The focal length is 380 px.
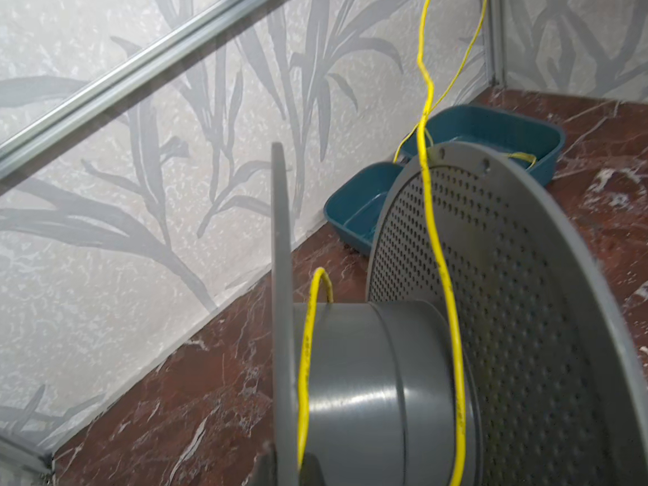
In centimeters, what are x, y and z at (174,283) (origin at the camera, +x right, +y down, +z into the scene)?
(-27.7, 7.1, 66.7)

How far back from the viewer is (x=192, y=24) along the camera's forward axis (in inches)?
20.08

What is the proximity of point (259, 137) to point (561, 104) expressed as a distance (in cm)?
57.0

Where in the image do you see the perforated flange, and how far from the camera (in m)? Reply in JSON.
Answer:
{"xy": [523, 369], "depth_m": 0.101}

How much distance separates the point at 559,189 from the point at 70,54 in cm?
72.3

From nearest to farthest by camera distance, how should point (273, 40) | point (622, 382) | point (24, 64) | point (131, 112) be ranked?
point (622, 382)
point (24, 64)
point (131, 112)
point (273, 40)

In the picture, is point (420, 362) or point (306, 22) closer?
point (420, 362)

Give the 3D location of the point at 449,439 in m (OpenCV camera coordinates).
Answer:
(0.041, 0.061, 0.126)

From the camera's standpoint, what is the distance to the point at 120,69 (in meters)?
0.48

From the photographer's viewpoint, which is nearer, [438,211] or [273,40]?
[438,211]

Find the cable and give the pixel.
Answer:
[450, 300]

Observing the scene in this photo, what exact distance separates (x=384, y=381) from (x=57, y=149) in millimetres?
558

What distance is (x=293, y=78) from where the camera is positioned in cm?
66.9

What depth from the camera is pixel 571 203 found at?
0.59 metres

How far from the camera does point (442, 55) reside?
33.55 inches

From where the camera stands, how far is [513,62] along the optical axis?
0.91 m

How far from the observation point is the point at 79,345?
23.64 inches

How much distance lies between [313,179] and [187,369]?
1.356 ft

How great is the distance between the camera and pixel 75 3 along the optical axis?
46.0 centimetres
